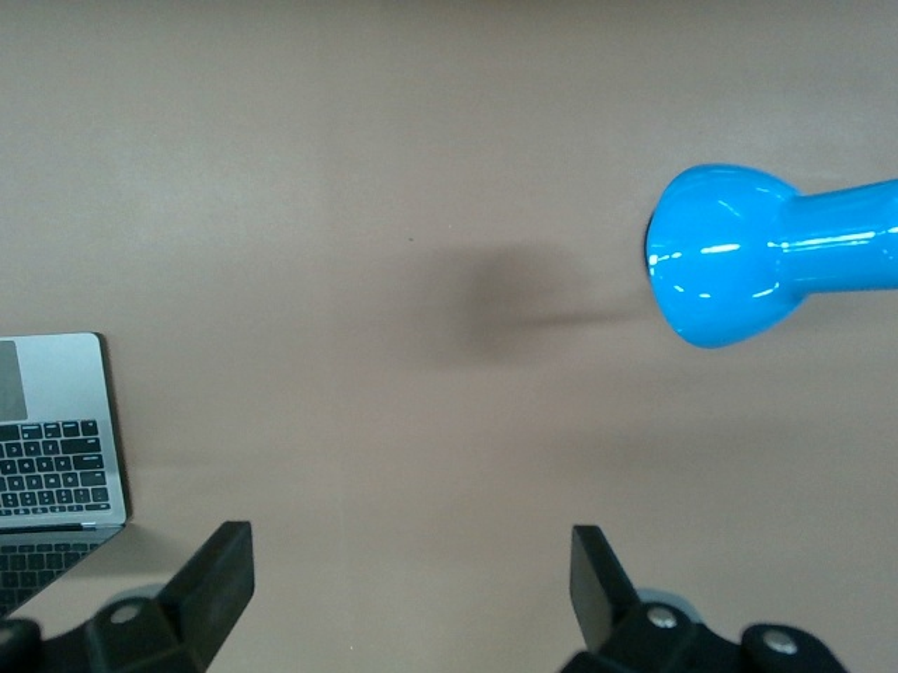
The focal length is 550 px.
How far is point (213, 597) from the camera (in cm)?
12.5
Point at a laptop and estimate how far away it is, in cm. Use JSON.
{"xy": [63, 505], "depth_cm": 57.8}
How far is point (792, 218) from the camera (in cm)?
28.9
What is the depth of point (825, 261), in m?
0.275
